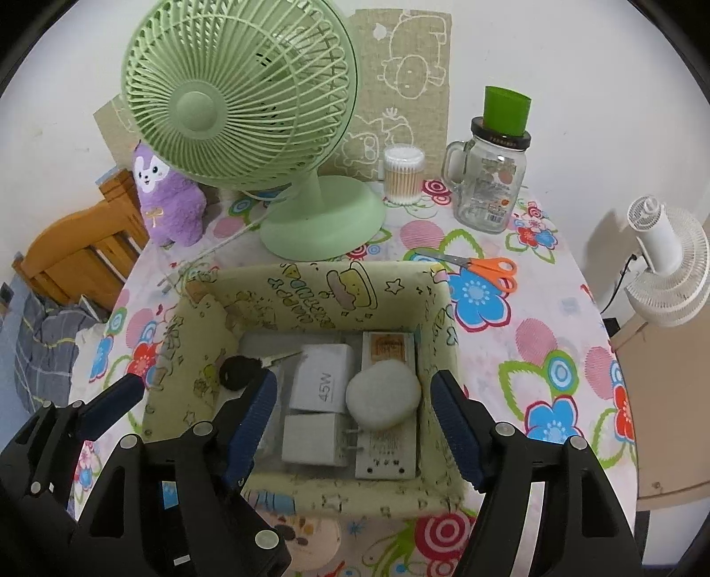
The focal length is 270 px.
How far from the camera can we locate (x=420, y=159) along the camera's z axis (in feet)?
1.030

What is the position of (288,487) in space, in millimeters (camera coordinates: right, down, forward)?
(-36, 103, 126)

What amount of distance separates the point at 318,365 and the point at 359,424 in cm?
5.7

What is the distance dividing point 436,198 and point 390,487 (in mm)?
373

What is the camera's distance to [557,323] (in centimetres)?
24.2

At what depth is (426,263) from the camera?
179mm

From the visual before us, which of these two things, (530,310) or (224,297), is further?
(530,310)

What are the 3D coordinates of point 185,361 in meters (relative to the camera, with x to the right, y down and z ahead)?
(-0.127, 0.043, 0.176)

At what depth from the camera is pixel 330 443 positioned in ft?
0.570

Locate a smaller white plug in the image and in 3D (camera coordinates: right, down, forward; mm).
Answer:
(313, 438), at (-29, 98, 181)

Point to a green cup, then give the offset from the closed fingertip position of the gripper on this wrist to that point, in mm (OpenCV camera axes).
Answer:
[506, 112], offset (157, -234, 66)

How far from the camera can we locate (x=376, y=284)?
192mm

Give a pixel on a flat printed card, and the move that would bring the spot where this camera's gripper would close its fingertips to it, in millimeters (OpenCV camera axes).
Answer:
(387,456), offset (24, 73, 45)

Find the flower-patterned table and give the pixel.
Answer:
[554,337]

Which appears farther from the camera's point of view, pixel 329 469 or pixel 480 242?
pixel 480 242

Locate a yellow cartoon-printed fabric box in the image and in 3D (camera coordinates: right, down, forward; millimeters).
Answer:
(310,289), at (-31, -11, 202)

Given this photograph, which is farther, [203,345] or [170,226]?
[170,226]

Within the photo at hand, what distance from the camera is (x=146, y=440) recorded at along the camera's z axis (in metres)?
0.123

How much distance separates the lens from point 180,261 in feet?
1.182

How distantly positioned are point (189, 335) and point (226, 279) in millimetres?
54

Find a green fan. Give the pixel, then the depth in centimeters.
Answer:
[266, 147], 17.1 centimeters

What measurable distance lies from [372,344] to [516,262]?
0.217m

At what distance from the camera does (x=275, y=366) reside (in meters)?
0.214
